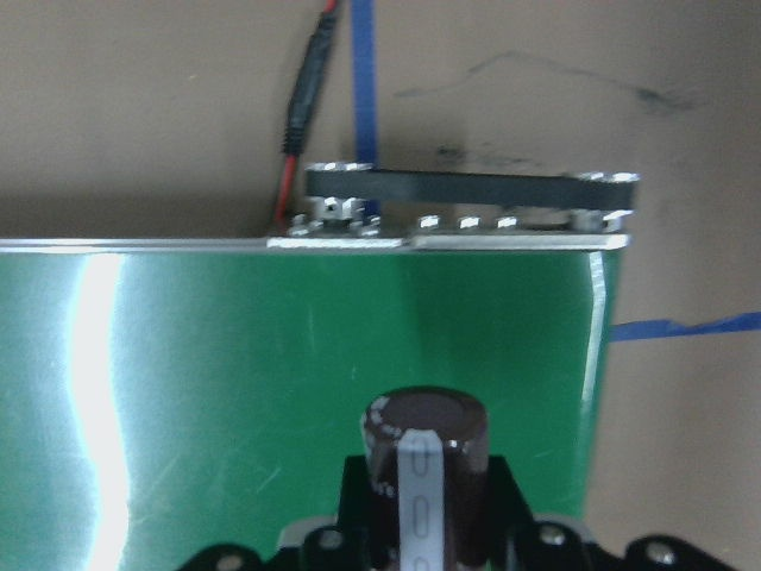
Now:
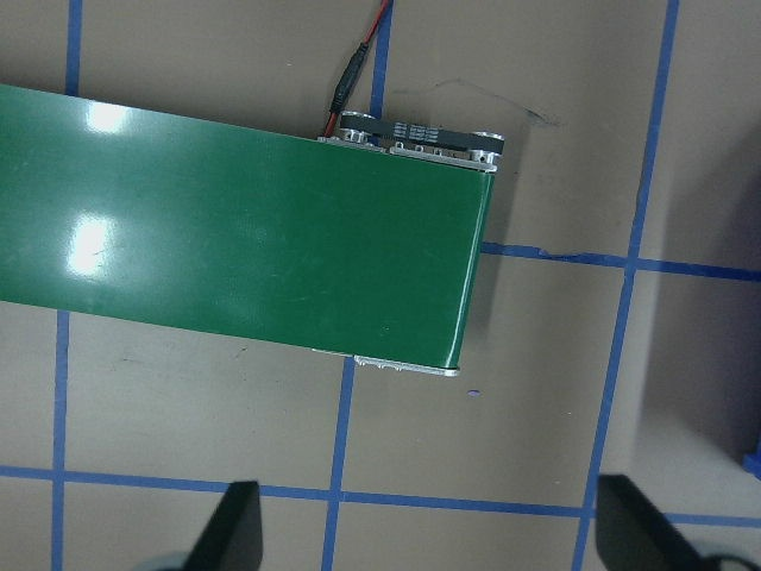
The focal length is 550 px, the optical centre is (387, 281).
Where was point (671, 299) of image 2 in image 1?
[737, 367]
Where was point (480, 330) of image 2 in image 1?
hidden
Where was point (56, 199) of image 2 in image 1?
out of view
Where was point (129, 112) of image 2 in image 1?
out of view
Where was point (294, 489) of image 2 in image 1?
out of view
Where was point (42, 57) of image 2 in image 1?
out of view
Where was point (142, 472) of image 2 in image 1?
out of view
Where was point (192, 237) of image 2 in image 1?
out of view
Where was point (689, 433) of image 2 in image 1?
out of view
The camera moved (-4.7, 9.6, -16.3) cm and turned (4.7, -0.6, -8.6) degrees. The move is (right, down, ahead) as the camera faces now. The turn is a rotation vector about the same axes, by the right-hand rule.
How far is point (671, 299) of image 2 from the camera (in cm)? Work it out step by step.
Match in image 1: (737, 367)
Lens distortion: small
Without the rotation = (737, 367) rotated by (-4.7, 0.6, 8.6) degrees = (732, 468)
Parallax in y = 468 − 299 = 169 px
Pixels from centre = 468 − 281 = 187 px
Depth = (focal length × move down − pixels from centre × move ahead) ÷ parallax = (550 × 9.6 − 187 × (-16.3)) ÷ 169 = (5280 − (-3048.1)) ÷ 169 = 8328.1 ÷ 169 = 49.3 cm
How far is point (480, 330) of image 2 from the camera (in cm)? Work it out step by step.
Match in image 1: hidden, so can't triangulate
Estimated depth ≈ 48.5 cm
